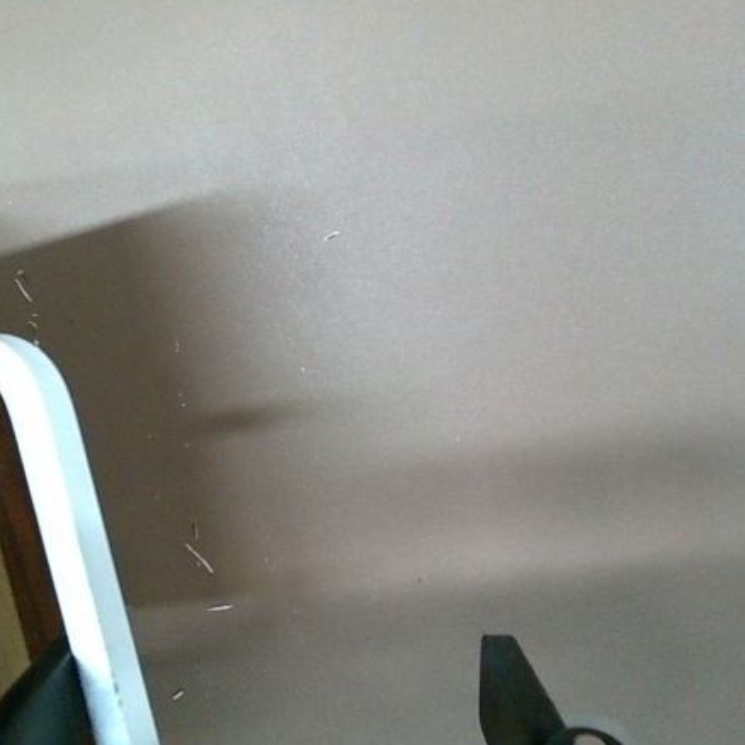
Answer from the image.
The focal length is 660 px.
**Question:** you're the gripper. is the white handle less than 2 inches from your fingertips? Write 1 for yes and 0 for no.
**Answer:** 0

